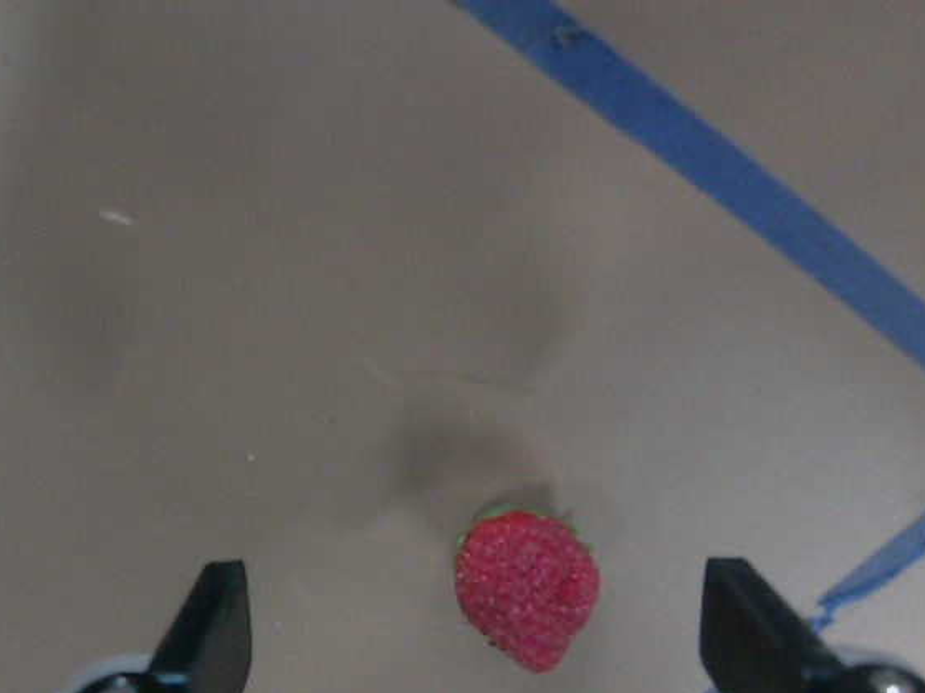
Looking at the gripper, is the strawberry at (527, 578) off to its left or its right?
right

